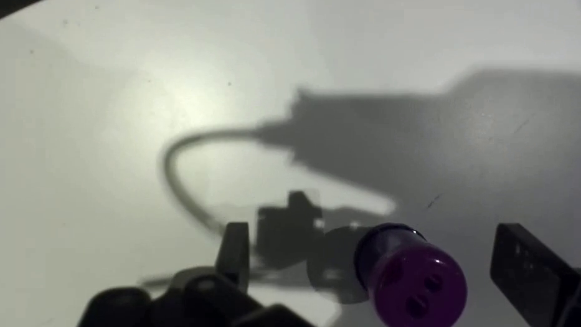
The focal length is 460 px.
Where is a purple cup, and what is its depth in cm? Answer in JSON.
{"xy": [410, 276], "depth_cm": 21.2}
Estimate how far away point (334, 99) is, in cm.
26.0
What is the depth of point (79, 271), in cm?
26.7
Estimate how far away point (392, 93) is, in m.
0.260
